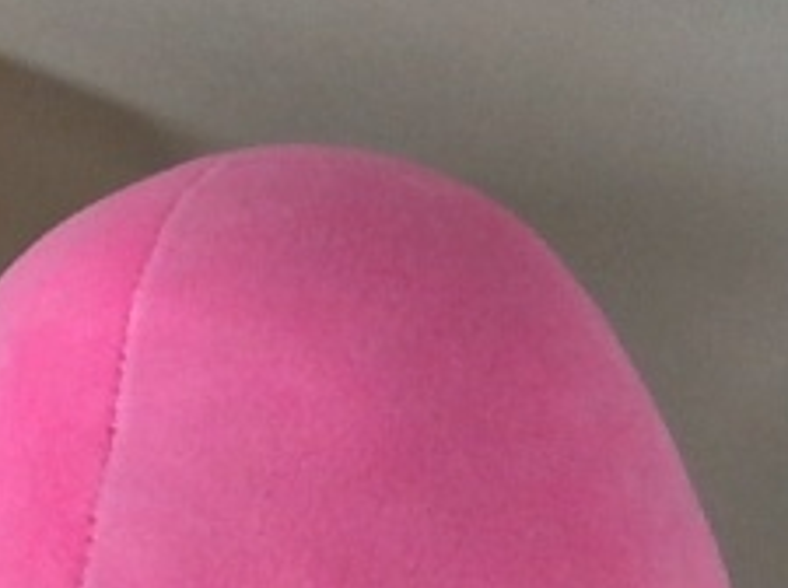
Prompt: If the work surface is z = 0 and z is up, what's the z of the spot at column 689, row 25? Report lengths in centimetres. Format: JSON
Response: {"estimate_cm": 0.0}

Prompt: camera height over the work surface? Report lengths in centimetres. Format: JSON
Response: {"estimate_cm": 40.4}

